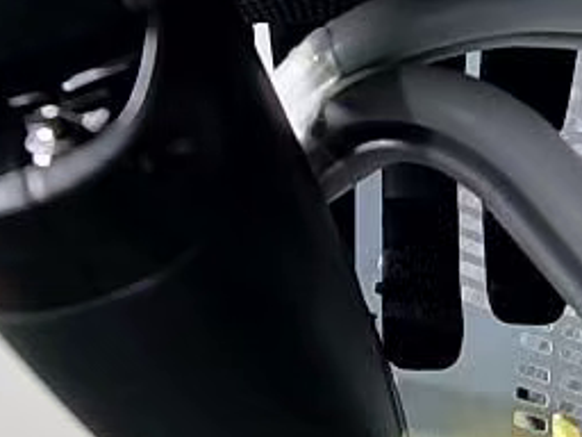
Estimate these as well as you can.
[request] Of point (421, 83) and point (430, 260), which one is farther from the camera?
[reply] point (430, 260)
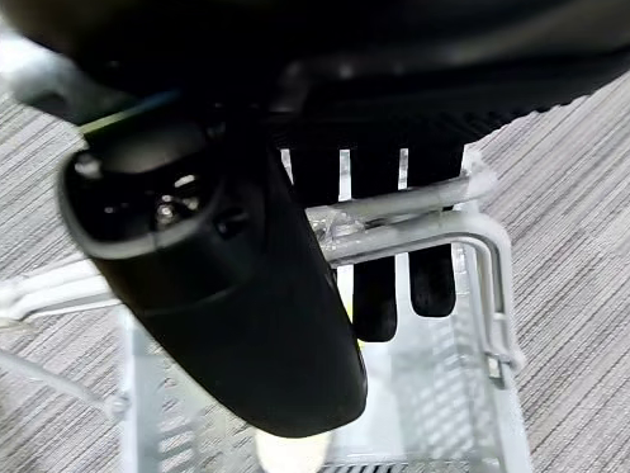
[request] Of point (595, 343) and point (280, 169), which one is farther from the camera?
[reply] point (595, 343)
